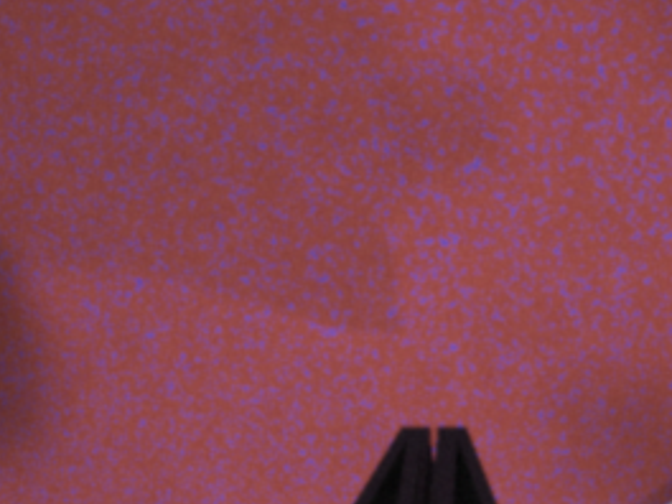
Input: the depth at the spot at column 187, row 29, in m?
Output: 0.131 m
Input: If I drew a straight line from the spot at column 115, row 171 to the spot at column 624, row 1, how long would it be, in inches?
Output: 4.2 in
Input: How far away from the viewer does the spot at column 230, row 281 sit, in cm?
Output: 15.4 cm
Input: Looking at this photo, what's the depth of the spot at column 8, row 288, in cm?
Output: 16.8 cm
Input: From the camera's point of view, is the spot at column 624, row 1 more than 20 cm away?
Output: Nope
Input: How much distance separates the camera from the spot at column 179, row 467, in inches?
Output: 7.2 in
